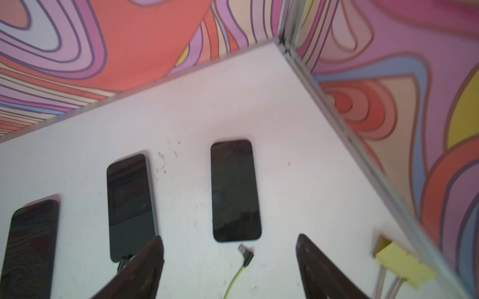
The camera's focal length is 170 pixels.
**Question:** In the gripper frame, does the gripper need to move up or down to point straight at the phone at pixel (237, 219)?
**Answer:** down

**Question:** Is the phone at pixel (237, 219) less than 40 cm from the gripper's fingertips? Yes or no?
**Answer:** yes

